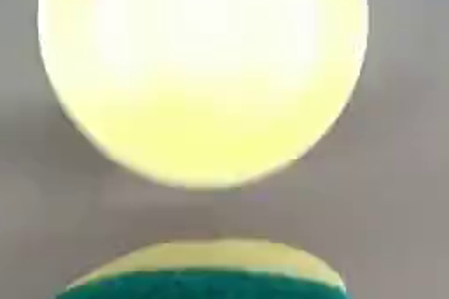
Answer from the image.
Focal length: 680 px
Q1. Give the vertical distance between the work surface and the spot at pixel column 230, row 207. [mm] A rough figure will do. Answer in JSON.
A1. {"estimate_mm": 0}

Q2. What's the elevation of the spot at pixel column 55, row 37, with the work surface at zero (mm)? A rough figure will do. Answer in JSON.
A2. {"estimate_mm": 42}

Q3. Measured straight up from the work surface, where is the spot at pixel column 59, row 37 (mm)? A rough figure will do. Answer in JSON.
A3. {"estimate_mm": 39}

